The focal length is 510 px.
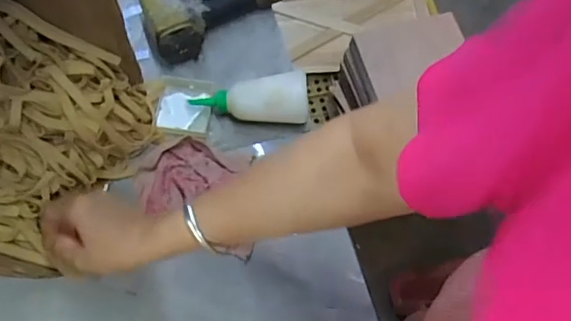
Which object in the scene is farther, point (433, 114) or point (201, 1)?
point (201, 1)

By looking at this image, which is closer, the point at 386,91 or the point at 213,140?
the point at 213,140

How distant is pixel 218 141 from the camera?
65.5 centimetres

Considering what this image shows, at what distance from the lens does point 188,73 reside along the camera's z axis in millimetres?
678

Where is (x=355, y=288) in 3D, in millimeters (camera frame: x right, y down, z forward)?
(83, 152, 612)

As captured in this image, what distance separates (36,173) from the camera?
565 mm

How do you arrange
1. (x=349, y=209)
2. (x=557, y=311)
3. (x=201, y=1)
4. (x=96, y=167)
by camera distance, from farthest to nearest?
1. (x=201, y=1)
2. (x=96, y=167)
3. (x=349, y=209)
4. (x=557, y=311)

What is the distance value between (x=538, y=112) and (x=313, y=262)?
1.463 ft

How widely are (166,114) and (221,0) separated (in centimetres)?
17.1

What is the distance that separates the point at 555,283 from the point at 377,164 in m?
0.17

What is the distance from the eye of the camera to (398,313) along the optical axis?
1.26 metres

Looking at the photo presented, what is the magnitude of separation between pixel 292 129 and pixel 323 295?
213 mm

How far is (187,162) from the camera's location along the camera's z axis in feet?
2.10

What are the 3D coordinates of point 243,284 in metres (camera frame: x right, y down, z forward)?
(-0.050, 0.147, 0.603)

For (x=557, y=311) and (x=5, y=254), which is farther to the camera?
(x=5, y=254)

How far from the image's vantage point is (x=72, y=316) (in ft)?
1.88

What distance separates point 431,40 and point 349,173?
545 mm

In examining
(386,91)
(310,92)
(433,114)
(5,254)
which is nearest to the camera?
(433,114)

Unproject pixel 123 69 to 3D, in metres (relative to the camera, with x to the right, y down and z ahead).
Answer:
(-0.199, -0.111, 0.614)

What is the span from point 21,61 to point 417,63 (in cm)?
58.7

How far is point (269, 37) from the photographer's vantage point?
705 millimetres

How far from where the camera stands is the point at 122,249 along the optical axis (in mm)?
454

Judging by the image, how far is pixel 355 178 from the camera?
37.0 centimetres
